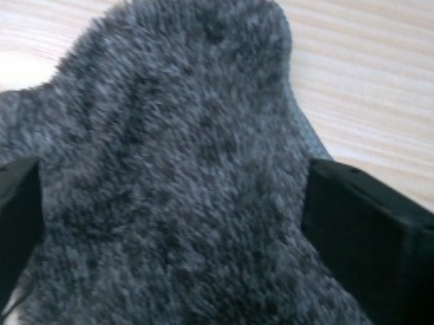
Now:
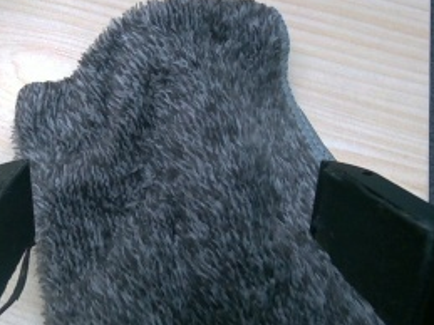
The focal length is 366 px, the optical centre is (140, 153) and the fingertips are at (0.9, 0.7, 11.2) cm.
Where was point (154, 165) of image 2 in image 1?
[143, 186]
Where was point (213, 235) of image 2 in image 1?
[210, 267]
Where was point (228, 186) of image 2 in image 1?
[226, 213]
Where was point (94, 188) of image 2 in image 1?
[77, 214]
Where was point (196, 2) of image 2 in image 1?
out of view
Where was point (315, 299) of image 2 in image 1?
out of view
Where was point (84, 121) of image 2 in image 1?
[65, 135]
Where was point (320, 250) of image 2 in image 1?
[325, 274]
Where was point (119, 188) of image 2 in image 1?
[105, 212]
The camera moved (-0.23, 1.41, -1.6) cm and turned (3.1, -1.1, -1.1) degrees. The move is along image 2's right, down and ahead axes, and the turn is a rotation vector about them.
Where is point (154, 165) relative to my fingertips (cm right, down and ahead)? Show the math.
Same point in image 1: (143, 186)
Lens distortion: small
Without the rotation = (143, 186) rotated by (-3.1, 1.1, 1.1) degrees = (149, 206)
Parallax in y = 206 - 165 = 41 px
Pixels from centre = 206 - 153 = 53 px
Depth = (focal length · move down - pixels from centre · move ahead) / parallax = (366 · 1.41 - 53 · (-1.6)) / 41 = (516.06 - (-84.8)) / 41 = 600.86 / 41 = 14.7 cm
Right of the camera = (x - centre x) · depth / focal length = (154 - 140) · 14.7 / 366 = 0.6 cm
Down from the camera = (y - centre y) · depth / focal length = (165 - 153) · 14.7 / 366 = 0.5 cm
From the fingertips = (right, down, depth) - fingertips = (0.6, 0.5, 14.7) - (0.9, 0.7, 11.2) = (-0.3, -0.2, 3.5) cm
Is that point where the fingertips would close? no
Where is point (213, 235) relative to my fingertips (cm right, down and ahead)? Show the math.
Same point in image 1: (210, 267)
Lens distortion: small
Without the rotation = (210, 267) rotated by (-3.1, 1.1, 1.1) degrees = (216, 291)
Parallax in y = 291 - 235 = 56 px
Pixels from centre = 291 - 153 = 138 px
Depth = (focal length · move down - pixels from centre · move ahead) / parallax = (366 · 1.41 - 138 · (-1.6)) / 56 = (516.06 - (-220.8)) / 56 = 736.86 / 56 = 13.2 cm
Right of the camera = (x - centre x) · depth / focal length = (213 - 140) · 13.2 / 366 = 2.6 cm
Down from the camera = (y - centre y) · depth / focal length = (235 - 153) · 13.2 / 366 = 3.0 cm
From the fingertips = (right, down, depth) - fingertips = (2.6, 3.0, 13.2) - (0.9, 0.7, 11.2) = (1.7, 2.3, 2.0) cm
Is that point where the fingertips would close? no
